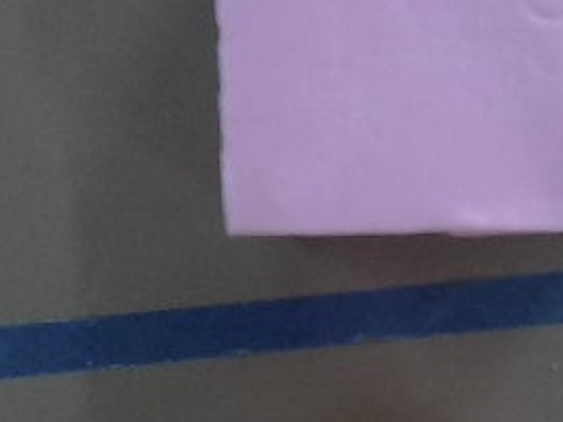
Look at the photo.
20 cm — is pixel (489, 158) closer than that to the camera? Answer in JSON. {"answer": true}
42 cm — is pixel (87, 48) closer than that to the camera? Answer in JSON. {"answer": true}
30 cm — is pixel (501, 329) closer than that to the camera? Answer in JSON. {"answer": true}
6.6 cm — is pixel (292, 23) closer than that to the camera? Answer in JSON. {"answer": false}
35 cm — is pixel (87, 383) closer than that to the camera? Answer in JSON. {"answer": true}
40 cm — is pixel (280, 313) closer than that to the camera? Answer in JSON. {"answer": true}
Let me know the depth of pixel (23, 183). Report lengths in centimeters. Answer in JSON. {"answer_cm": 17.9}
